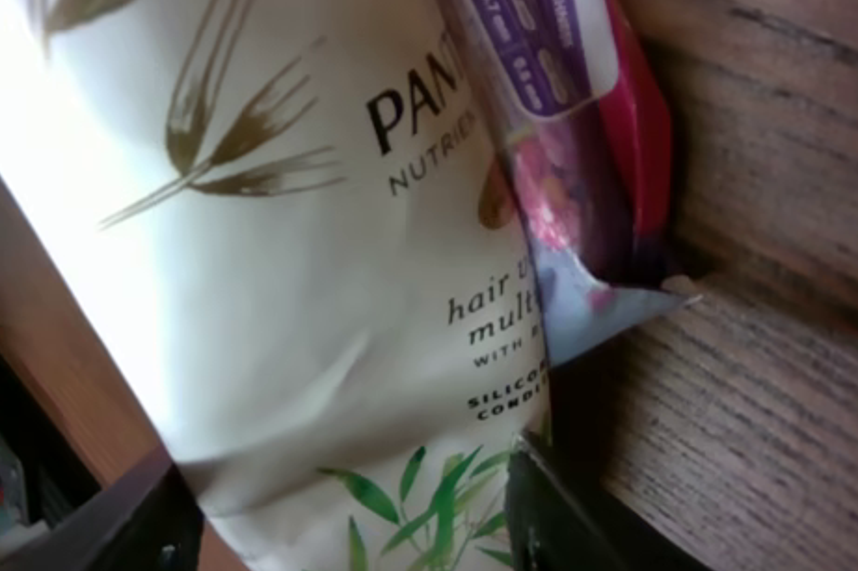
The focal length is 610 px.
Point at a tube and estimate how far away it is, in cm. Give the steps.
Pixel: (231, 246)
Endpoints: (80, 304), (462, 72)
Size in pixels = √((462 − 80)² + (304 − 72)²) = 447 px
True size ≈ 5.6 cm
Depth = focal length × true size / size in pixels = 610 × 5.6 / 447 = 7.6 cm
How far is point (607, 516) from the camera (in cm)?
6.6
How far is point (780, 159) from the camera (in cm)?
9.8
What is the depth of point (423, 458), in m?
0.091
